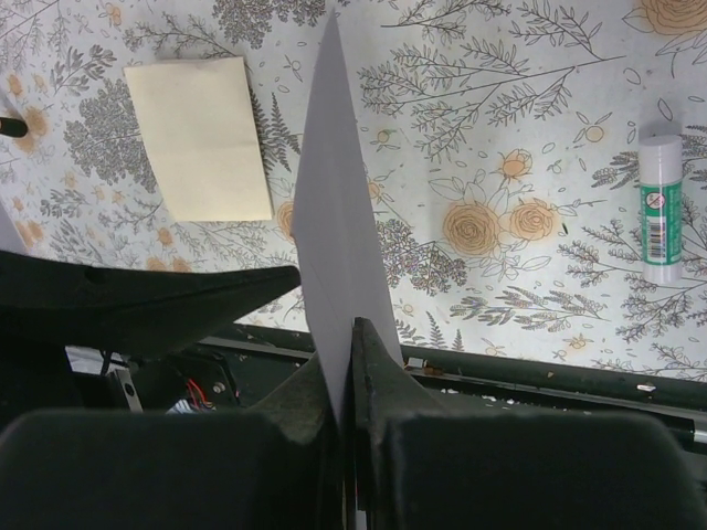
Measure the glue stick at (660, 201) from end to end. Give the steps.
Real span ~ 8.4 cm
Edges: (660, 136), (660, 284)
Apparent span = 284 - 136 = 148 px
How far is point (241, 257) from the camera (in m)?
0.457
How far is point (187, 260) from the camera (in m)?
0.495
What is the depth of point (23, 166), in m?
0.556
